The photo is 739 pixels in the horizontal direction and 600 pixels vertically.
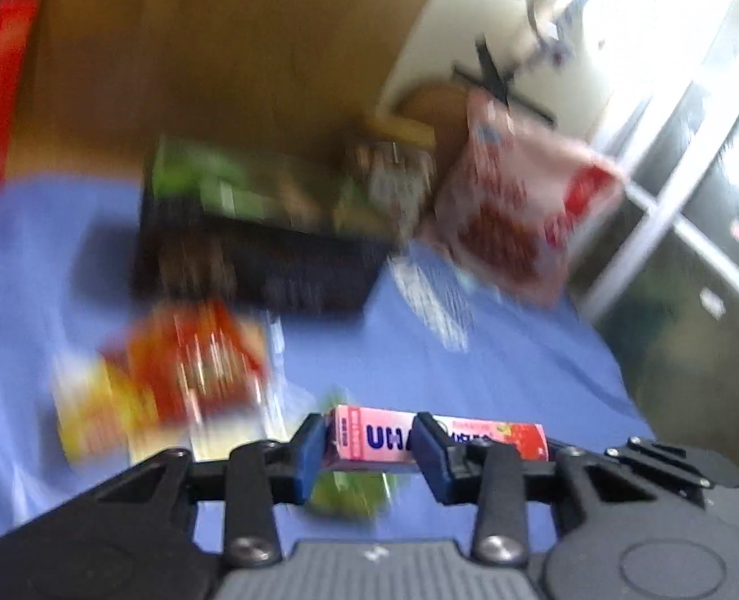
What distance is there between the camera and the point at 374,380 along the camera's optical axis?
1.024 feet

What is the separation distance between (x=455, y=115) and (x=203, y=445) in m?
0.495

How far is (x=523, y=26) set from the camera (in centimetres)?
46.1

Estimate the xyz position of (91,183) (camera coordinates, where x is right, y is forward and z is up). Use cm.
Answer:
(-28.7, 35.3, 12.4)

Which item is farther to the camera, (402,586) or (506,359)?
(506,359)

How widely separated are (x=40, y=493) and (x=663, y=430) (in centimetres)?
73.0

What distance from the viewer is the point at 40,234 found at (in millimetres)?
268

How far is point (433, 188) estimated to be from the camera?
570 mm

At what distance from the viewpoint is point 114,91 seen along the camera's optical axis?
1.127ft

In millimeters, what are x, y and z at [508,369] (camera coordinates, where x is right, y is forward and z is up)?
(139, 400, -69)

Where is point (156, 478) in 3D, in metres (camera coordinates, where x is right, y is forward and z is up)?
(-0.047, 0.078, -0.039)

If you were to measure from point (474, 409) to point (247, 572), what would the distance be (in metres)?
0.302

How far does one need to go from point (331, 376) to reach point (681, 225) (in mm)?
597

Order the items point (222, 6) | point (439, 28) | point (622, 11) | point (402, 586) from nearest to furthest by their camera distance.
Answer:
point (402, 586), point (222, 6), point (439, 28), point (622, 11)

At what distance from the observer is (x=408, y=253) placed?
52.8 cm

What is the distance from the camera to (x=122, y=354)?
0.708ft

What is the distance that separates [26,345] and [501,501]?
264mm

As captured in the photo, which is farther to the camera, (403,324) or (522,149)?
(522,149)

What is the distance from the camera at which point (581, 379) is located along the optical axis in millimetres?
460

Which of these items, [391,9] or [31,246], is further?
[391,9]

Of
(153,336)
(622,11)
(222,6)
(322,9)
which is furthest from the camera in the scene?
(622,11)

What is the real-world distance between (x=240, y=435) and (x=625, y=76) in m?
0.822

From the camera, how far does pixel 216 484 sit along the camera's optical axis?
0.082 meters
